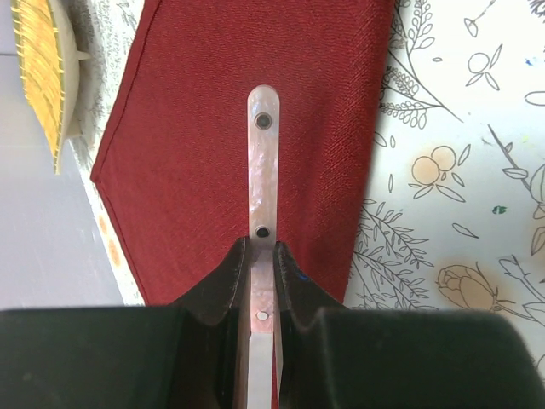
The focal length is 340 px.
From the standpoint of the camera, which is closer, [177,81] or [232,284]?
[232,284]

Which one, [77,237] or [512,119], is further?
[77,237]

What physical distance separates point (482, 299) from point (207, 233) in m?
0.17

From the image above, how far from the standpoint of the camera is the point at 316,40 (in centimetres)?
13.6

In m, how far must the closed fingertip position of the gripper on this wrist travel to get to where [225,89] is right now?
0.09

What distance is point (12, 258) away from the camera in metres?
0.40

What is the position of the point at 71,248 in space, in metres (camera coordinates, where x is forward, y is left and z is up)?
(0.436, 0.257, -0.054)

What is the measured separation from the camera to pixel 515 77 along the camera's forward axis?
0.09 m

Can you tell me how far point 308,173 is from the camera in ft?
0.50

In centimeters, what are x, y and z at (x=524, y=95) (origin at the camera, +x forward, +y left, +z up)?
(9.4, -7.3, 3.2)

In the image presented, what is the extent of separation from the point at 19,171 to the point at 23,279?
0.14m

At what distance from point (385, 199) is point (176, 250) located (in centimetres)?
19.2

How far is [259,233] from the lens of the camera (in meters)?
0.14

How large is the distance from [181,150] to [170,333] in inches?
8.28

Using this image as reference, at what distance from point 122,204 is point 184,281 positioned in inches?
4.90

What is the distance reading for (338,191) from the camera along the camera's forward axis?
0.470 ft

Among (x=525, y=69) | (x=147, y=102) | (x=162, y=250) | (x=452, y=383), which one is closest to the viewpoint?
(x=452, y=383)

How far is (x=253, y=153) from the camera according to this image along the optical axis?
12.5cm

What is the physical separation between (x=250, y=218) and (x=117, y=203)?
0.27 metres

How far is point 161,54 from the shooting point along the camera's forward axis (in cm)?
22.5

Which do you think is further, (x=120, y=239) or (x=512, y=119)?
(x=120, y=239)

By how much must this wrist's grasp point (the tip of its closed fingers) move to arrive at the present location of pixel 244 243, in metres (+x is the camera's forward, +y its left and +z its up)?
(-0.013, 0.007, 0.003)

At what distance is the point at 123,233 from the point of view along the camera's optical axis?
0.36 metres

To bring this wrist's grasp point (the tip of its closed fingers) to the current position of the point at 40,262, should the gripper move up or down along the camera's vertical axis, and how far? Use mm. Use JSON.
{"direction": "down", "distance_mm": 50}

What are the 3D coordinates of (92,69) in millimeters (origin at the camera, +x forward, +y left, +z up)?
(329, 173, 137)

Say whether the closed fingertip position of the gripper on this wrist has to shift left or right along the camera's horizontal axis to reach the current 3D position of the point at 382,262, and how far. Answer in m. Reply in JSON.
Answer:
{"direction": "right", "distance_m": 0.050}

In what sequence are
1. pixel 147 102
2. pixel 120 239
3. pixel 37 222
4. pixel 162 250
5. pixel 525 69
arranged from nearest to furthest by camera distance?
pixel 525 69 < pixel 147 102 < pixel 162 250 < pixel 120 239 < pixel 37 222
